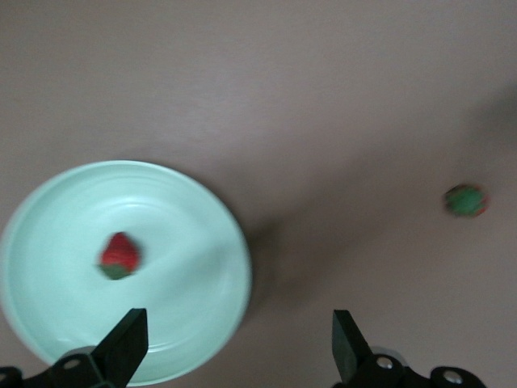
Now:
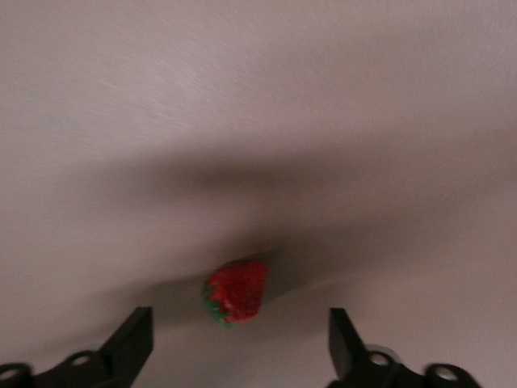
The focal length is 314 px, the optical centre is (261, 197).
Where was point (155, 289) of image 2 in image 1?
[368, 209]
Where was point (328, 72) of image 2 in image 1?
[438, 54]
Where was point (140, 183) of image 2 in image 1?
[349, 147]
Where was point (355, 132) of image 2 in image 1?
[462, 84]
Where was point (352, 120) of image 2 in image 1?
[459, 77]
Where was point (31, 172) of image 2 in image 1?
[293, 156]
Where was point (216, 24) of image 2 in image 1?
[372, 47]
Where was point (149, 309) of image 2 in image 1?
on the gripper
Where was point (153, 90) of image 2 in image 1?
[346, 93]
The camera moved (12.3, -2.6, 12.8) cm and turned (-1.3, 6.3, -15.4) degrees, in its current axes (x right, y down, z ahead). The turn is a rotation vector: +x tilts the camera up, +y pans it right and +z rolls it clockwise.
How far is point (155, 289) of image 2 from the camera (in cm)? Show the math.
Same point in image 1: (368, 209)
Lens distortion: small
With the camera's turn undone = (368, 209) rotated by (1.3, -6.3, 15.4) degrees = (325, 224)
Parallax in x = 325 - 155 = 170 px
Pixels from centre = 325 - 261 = 64 px
Depth = (focal length · move right - pixels from centre · move ahead) / parallax = (314 · 12.3 - 64 · 12.8) / 170 = (3862.2 - 819.2) / 170 = 3043 / 170 = 17.9 cm
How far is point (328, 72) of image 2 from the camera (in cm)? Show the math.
Same point in image 1: (438, 54)
Lens distortion: small
With the camera's turn undone = (438, 54) rotated by (1.3, -6.3, 15.4) degrees = (427, 99)
Parallax in x = 427 - 328 = 99 px
Pixels from centre = 427 - 261 = 166 px
Depth = (focal length · move right - pixels from centre · move ahead) / parallax = (314 · 12.3 - 166 · 12.8) / 99 = (3862.2 - 2124.8) / 99 = 1737.4 / 99 = 17.5 cm
